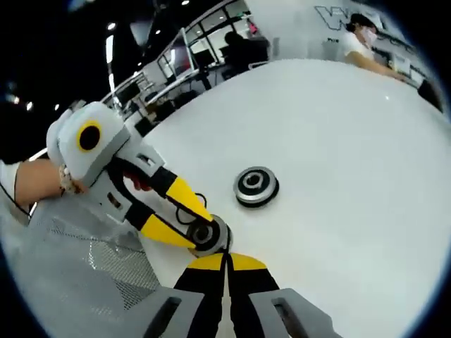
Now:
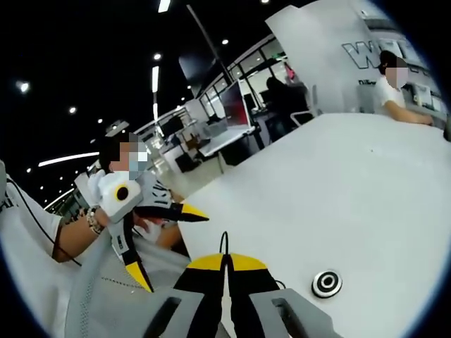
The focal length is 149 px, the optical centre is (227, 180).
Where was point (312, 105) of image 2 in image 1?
[272, 55]
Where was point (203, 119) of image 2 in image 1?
[161, 81]
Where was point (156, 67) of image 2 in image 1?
[111, 37]
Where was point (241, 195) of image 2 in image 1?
[178, 126]
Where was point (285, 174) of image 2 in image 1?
[223, 102]
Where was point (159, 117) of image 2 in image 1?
[116, 87]
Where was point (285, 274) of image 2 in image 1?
[206, 183]
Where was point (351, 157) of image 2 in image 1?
[299, 82]
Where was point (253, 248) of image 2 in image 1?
[178, 165]
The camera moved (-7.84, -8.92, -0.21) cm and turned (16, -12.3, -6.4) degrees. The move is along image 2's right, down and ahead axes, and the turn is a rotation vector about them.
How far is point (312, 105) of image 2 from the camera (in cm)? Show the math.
Same point in image 1: (272, 55)
Lens distortion: too large to triangulate
Depth by eye ≈ 143.8 cm
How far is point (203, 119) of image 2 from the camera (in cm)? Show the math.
Same point in image 1: (161, 81)
Lens distortion: too large to triangulate
Depth by eye ≈ 515.6 cm
